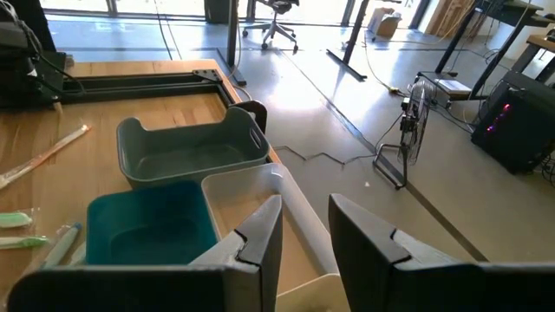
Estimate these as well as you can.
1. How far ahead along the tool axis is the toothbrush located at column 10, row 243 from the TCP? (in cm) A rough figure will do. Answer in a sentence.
The forward offset of the toothbrush located at column 10, row 243 from the gripper's fingertips along the gripper's axis is 17 cm.
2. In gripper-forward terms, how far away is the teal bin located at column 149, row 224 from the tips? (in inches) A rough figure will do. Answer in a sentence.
Along the tool axis, the teal bin located at column 149, row 224 sits beyond the tool tip by 9 in.
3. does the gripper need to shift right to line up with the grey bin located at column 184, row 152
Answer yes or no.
no
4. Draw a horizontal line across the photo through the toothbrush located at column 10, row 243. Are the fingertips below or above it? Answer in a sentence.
In the photo, the fingertips are above the toothbrush located at column 10, row 243.
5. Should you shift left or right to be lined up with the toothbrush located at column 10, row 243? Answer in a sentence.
In this image, the toothbrush located at column 10, row 243 sits on the gripper's left.
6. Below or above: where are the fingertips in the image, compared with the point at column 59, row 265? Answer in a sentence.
In the image, the fingertips are above the point at column 59, row 265.
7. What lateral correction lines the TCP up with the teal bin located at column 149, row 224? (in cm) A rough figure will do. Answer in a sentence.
Centering the tool tip on the teal bin located at column 149, row 224 calls for a sideways translation of 19 cm left.
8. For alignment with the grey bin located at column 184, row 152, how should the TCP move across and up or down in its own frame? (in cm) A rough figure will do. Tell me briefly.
It's 18 cm left and 11 cm down.
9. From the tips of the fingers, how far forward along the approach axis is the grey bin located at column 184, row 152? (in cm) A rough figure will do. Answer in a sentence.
The fingertips would come level with the grey bin located at column 184, row 152 after a forward move of 36 cm.
